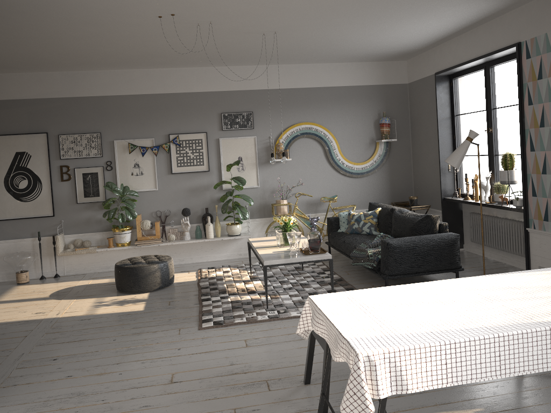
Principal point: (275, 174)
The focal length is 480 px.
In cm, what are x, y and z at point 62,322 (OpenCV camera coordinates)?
(-218, 152, 488)

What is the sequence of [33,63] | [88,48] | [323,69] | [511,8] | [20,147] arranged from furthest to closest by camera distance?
[323,69]
[20,147]
[33,63]
[88,48]
[511,8]

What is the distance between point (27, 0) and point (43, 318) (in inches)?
126

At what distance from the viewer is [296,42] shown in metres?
6.12

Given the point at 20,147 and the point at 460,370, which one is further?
the point at 20,147

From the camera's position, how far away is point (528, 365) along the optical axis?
1.95 metres

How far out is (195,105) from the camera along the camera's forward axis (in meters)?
7.32

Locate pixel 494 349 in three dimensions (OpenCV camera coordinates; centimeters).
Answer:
(88, 71, 192)

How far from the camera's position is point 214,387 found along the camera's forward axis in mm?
3263

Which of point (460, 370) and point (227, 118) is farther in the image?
point (227, 118)

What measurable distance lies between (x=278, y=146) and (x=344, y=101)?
1345 millimetres

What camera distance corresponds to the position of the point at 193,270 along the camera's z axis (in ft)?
22.5

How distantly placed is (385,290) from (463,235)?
494 centimetres

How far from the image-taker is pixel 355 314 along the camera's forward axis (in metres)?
2.26

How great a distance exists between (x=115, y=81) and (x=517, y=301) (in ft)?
20.7

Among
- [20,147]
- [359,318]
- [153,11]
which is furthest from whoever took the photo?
[20,147]

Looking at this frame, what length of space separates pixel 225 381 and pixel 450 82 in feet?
17.7

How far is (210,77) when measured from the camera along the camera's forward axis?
24.1 ft

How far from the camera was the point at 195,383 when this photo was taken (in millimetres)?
3357

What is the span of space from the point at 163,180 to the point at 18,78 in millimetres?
2533

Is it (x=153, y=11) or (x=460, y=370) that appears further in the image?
(x=153, y=11)

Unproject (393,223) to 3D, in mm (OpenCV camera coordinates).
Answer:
(1488, 623, 5998)

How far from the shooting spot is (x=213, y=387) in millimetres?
3277
